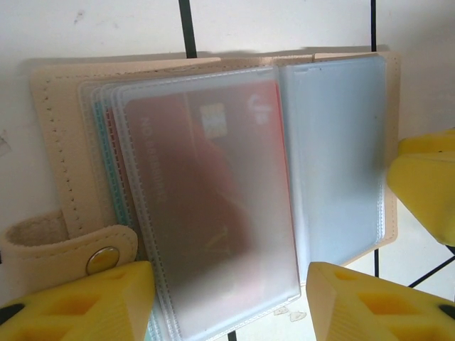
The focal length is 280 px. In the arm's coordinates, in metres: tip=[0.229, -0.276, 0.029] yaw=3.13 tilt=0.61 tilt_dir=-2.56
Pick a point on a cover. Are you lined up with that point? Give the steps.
Cover: at (60, 142)
Spot straight below the gripper: (217, 263)
Offset right in the image ≈ -0.046 m
Offset up in the image ≈ 0.044 m
Image right, in the arm's axes = (cos(yaw), sin(yaw)) = (cos(3.13), sin(3.13)) = (-1.000, 0.012)
Image up, in the arm's axes = (-sin(yaw), cos(yaw)) = (-0.012, -1.000)
Move = offset right × image right + offset up × image up = -0.046 × (-1.000, 0.012) + 0.044 × (-0.012, -1.000) = (0.045, -0.045) m
New position = tip + move = (0.229, -0.276) + (0.045, -0.045) = (0.274, -0.321) m
Length of the move = √(0.045² + (-0.045)²) = 0.064 m
Lined up (within 0.02 m)? 0.064 ≥ 0.02, so no
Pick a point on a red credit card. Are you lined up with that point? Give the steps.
Red credit card: at (193, 178)
Spot straight below the gripper: (217, 263)
Offset right in the image ≈ -0.008 m
Offset up in the image ≈ 0.032 m
Image right, in the arm's axes = (cos(yaw), sin(yaw)) = (cos(3.13), sin(3.13)) = (-1.000, 0.012)
Image up, in the arm's axes = (-sin(yaw), cos(yaw)) = (-0.012, -1.000)
Move = offset right × image right + offset up × image up = -0.008 × (-1.000, 0.012) + 0.032 × (-0.012, -1.000) = (0.008, -0.032) m
New position = tip + move = (0.229, -0.276) + (0.008, -0.032) = (0.237, -0.308) m
Length of the move = √(0.008² + (-0.032)²) = 0.033 m
Lined up (within 0.02 m)? 0.033 ≥ 0.02, so no
